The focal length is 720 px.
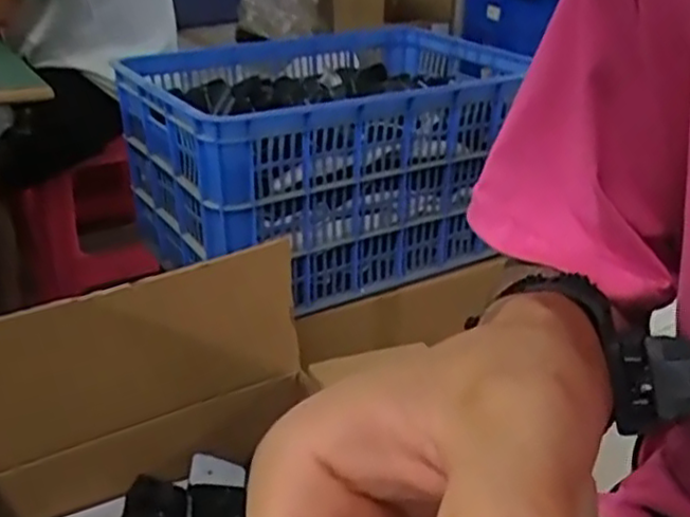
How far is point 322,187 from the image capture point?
3.081 feet

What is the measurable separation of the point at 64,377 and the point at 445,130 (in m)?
0.591

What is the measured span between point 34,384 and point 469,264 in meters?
0.661

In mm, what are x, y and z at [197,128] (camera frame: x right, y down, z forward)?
(-177, -156, 859)

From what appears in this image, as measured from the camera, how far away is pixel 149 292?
0.737m

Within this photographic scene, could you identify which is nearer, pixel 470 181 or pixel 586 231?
pixel 586 231

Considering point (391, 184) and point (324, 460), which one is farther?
point (391, 184)

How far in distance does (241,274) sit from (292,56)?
1.935 feet

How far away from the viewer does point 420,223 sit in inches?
41.47

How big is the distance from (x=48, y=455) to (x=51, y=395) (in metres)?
0.076

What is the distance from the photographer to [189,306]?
0.770 metres

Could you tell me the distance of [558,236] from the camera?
36.2cm

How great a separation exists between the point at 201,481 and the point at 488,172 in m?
0.595

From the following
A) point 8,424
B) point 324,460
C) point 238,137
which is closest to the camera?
point 324,460

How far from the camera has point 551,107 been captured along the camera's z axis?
36.0 cm

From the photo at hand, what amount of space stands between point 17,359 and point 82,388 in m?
0.076

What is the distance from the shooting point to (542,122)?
36.6 cm

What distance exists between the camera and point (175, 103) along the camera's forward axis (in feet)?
2.966

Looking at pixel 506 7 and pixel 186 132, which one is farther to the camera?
pixel 506 7

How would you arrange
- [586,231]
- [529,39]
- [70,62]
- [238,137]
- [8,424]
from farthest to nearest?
[529,39]
[70,62]
[238,137]
[8,424]
[586,231]

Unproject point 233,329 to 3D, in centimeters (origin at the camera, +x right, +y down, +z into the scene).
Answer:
(-12.7, 8.1, 81.7)

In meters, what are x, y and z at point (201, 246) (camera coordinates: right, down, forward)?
(-0.195, -0.016, 0.974)

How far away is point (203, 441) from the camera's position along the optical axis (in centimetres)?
85.8
